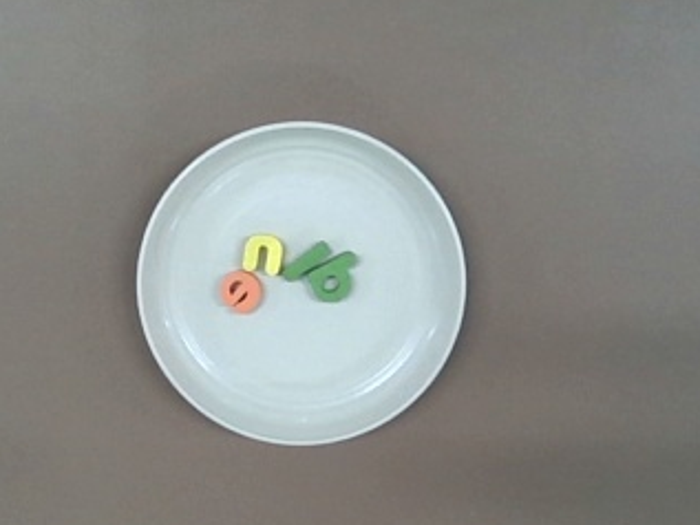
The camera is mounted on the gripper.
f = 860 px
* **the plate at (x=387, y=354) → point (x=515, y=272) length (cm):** 9.5
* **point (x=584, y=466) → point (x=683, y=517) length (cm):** 7.8
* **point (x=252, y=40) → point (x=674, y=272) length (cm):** 29.7
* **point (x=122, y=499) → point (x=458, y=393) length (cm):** 23.5
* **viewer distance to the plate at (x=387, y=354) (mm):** 545
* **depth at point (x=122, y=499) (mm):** 556
